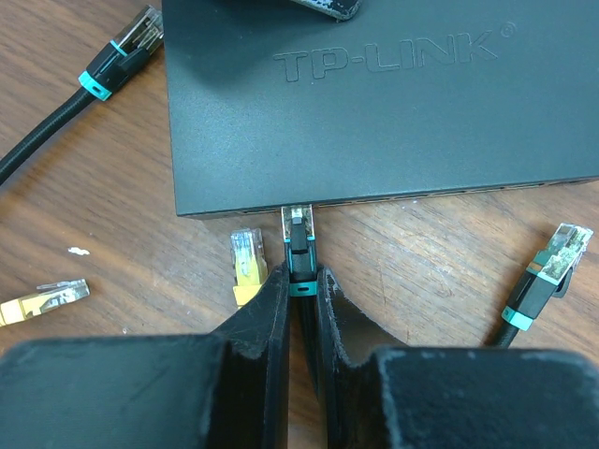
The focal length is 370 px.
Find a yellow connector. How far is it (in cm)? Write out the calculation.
Pixel: (247, 257)
Edge pixels: (234, 268), (266, 266)
Span in pixels = sqrt((266 - 234)^2 + (268 - 266)^2) = 32 px
Real span: about 1.3 cm
Depth = focal length * real span / span in pixels = 370 * 1.3 / 32 = 15.0 cm
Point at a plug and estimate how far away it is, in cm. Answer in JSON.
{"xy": [298, 245], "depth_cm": 13.6}
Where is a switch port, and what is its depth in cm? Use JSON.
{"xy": [298, 202], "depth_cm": 13.1}
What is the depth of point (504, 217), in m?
0.150
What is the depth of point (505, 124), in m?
0.126
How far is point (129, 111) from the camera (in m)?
0.161
